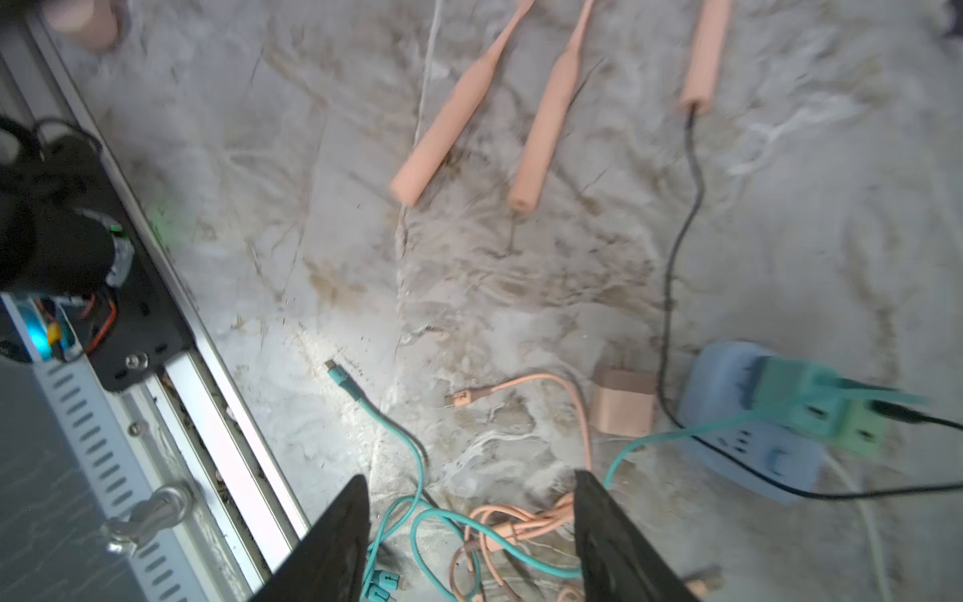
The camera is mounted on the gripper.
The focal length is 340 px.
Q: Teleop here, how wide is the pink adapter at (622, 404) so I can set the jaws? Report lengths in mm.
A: Approximately 47 millimeters.
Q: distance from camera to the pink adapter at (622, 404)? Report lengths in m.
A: Approximately 0.256 meters.
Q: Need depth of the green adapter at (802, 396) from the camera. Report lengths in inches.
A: Approximately 8.4 inches.
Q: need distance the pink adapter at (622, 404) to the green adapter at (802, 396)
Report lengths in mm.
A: Approximately 106 millimeters.
